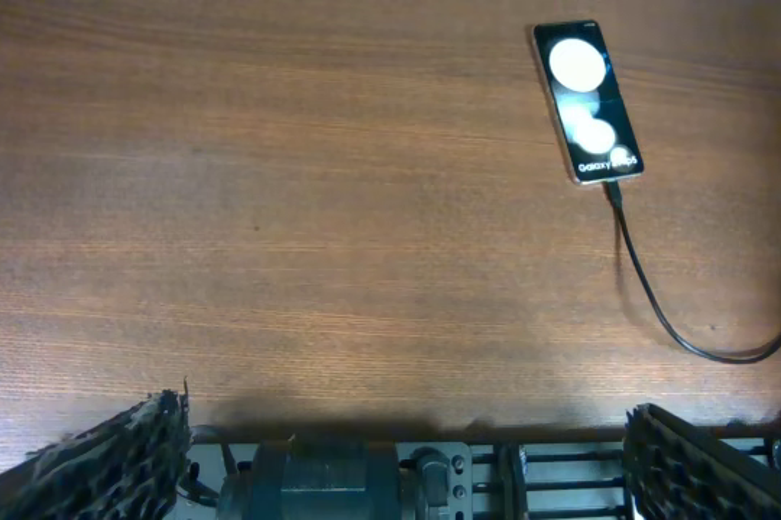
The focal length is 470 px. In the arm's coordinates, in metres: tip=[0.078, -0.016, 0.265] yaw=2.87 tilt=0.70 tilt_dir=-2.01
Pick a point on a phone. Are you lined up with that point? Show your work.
Phone: at (599, 146)
Going straight down, the gripper lands at: (366, 385)
Error right in the image: about 0.209 m
Error up in the image: about 0.215 m
Image right, in the arm's axes = (cos(yaw), sin(yaw)) = (cos(2.87), sin(2.87)) = (-0.963, 0.268)
Image up, in the arm's axes = (-sin(yaw), cos(yaw)) = (-0.268, -0.963)
Move = error right * image right + error up * image up = 0.209 * (-0.963, 0.268) + 0.215 * (-0.268, -0.963) = (-0.259, -0.151) m
Target = tip + move = (0.078, -0.016) + (-0.259, -0.151) = (-0.181, -0.167) m
Length of the move = sqrt((-0.259)^2 + (-0.151)^2) = 0.300 m
Lined up (within 0.02 m)? 0.300 >= 0.02, so no
